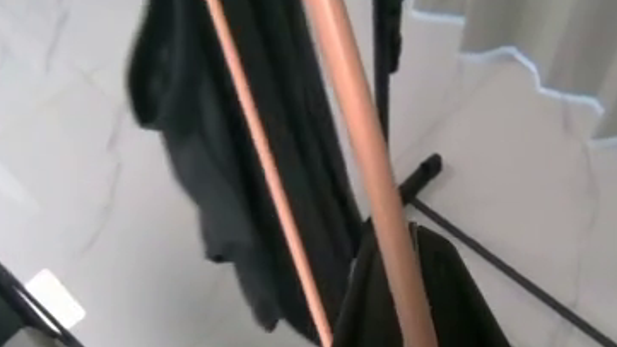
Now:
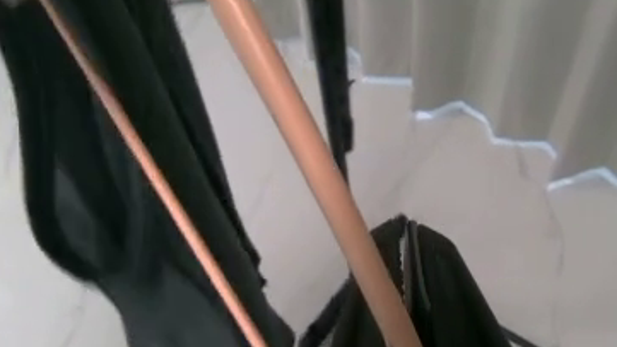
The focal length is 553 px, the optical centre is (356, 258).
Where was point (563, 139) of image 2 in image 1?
[611, 99]
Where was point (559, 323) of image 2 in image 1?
[582, 282]
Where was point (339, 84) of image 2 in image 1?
out of view
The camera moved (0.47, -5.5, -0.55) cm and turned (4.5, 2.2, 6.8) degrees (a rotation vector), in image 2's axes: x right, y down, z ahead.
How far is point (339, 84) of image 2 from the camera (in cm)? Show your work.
Match in image 1: out of view, so can't triangulate
Depth by eye ≈ 75.9 cm
